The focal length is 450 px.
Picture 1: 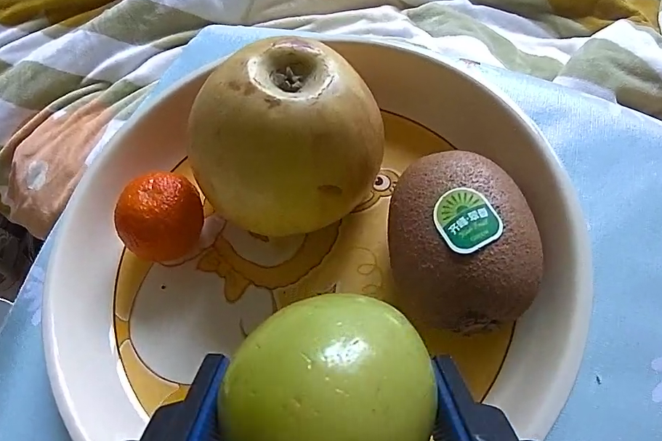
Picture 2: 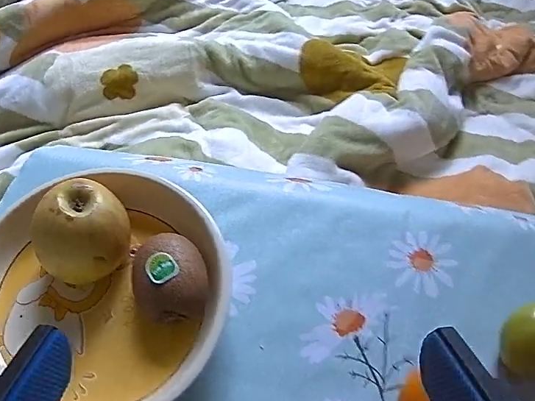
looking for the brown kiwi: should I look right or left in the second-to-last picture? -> right
